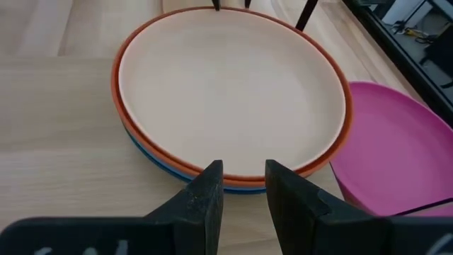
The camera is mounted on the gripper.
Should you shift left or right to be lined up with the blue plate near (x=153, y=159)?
Left
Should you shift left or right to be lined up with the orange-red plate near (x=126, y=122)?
Left
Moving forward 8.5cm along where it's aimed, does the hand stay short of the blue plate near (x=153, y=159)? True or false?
False
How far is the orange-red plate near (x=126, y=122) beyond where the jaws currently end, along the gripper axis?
About 5.0cm
